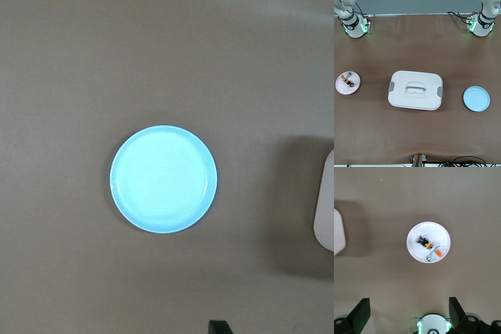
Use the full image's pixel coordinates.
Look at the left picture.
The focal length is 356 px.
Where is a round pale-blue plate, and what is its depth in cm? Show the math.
Location: (163, 177)
Opposite edges: (125, 141), (201, 217)
Span in pixels = sqrt((201 - 125)^2 + (217 - 141)^2) = 107 px
Actual span: about 18.6 cm
Depth = focal length * actual span / span in pixels = 356 * 18.6 / 107 = 61.9 cm
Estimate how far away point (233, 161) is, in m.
0.636
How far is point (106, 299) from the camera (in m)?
0.641
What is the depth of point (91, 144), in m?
0.623
